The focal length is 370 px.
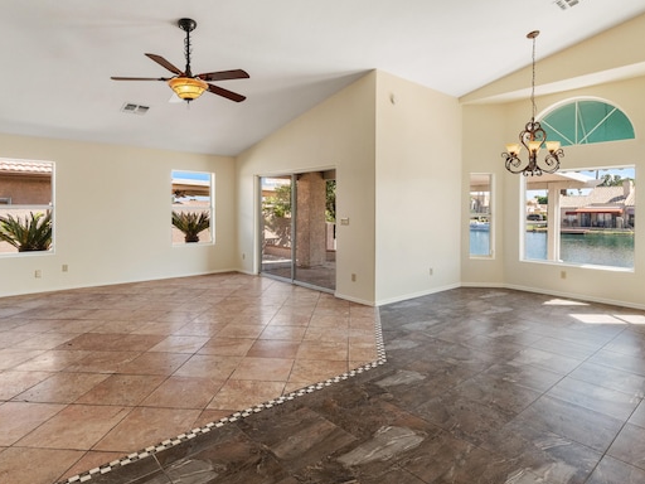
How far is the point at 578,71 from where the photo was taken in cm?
524

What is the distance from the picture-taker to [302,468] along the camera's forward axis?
2066mm

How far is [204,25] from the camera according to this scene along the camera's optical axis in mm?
3733

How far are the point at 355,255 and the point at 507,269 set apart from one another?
123 inches

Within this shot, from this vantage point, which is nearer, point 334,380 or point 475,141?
point 334,380

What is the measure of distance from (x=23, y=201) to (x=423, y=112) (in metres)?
6.89

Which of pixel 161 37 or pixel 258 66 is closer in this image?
pixel 161 37

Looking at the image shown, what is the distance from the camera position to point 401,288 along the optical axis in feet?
19.4

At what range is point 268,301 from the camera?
19.1 feet

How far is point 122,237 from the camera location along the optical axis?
23.1 ft

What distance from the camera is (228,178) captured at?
333 inches

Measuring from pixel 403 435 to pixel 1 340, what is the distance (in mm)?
4298

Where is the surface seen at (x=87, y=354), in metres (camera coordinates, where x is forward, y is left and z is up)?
(3.60, 2.31, -1.11)

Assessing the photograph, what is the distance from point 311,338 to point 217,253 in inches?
193

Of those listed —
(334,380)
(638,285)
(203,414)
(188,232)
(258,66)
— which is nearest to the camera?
(203,414)

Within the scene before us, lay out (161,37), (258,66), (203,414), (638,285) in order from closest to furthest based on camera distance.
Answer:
(203,414), (161,37), (258,66), (638,285)

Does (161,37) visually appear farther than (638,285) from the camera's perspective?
No

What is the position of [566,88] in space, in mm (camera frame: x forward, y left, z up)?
(5811, -3749, 2359)

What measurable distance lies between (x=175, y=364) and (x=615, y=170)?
667cm

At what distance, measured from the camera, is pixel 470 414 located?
2648 mm

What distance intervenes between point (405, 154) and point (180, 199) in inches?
191

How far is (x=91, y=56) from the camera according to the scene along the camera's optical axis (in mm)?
4122

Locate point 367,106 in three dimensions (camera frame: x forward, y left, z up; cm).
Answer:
(540, -65, 197)
